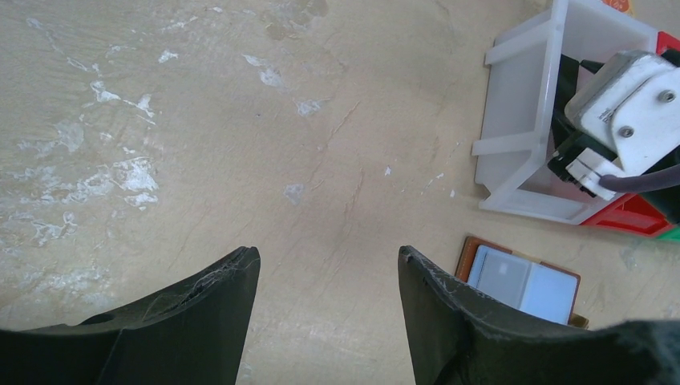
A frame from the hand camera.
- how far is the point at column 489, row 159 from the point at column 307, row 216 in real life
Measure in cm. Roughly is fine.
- 17 cm
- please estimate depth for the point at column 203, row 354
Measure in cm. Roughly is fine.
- 9 cm
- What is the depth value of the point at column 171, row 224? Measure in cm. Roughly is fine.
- 25 cm
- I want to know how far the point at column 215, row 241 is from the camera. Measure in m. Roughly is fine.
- 0.26 m
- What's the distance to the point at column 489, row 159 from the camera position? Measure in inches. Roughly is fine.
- 12 in
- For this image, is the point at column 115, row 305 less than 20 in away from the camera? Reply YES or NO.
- YES
